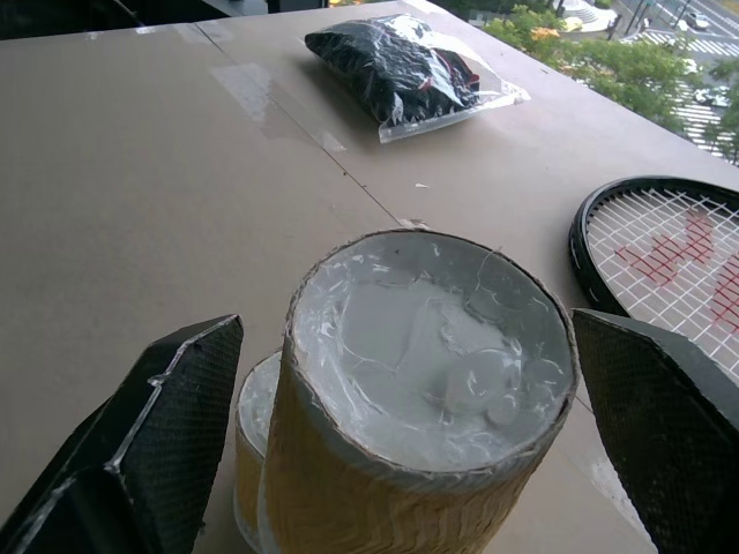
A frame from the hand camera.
The camera depth at the spot at pixel (560, 382) is 7.4 cm.
The spot at pixel (194, 277) has a depth from the camera of 28.5 cm.
The spot at pixel (570, 127) lies at roughly 47.1 cm from the camera.
Measured from the camera, the spot at pixel (478, 436) is 6.8 cm away.
